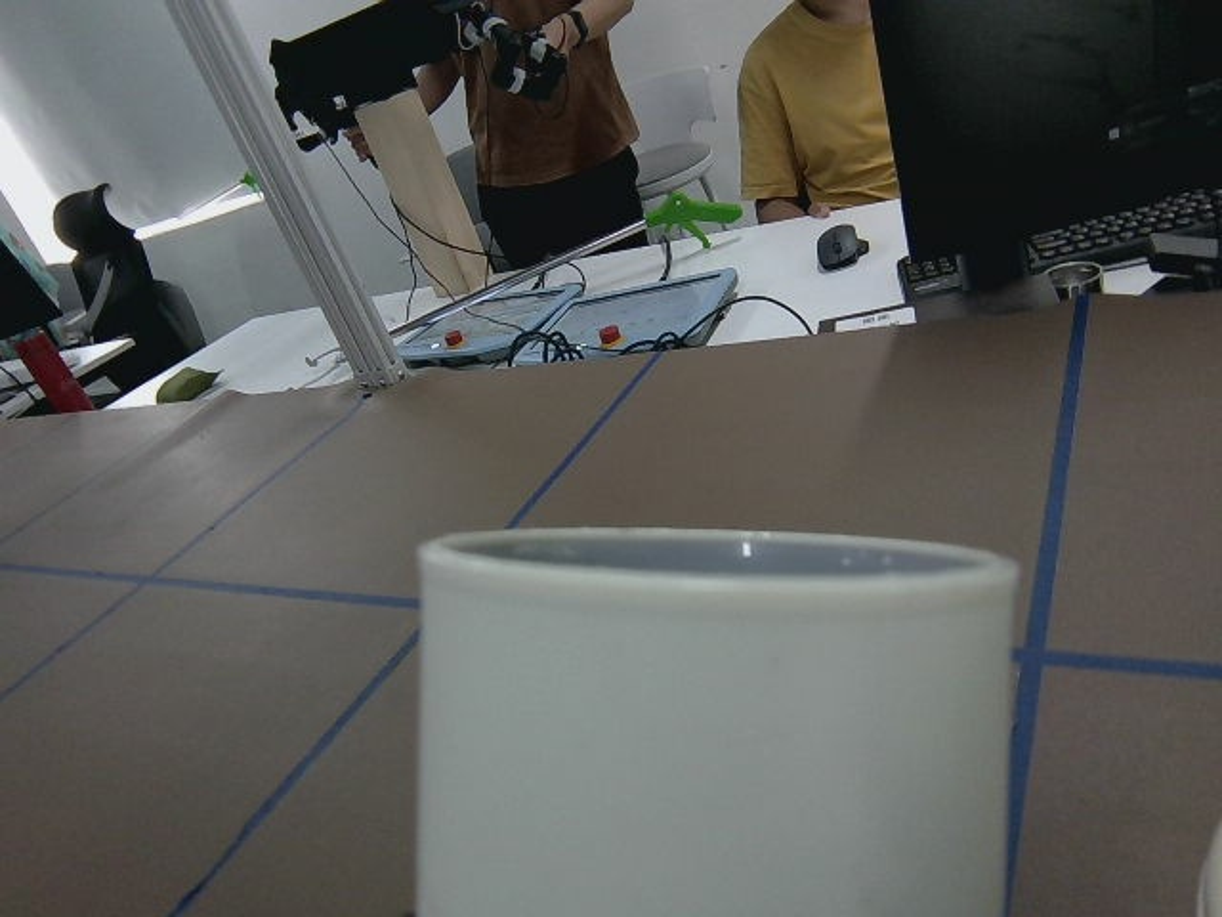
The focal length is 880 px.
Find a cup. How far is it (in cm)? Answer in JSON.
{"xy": [680, 725], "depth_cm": 10.1}
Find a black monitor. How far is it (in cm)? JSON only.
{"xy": [1041, 115], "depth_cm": 74.5}
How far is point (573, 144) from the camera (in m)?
2.006
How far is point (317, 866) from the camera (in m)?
0.478
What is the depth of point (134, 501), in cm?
108.5
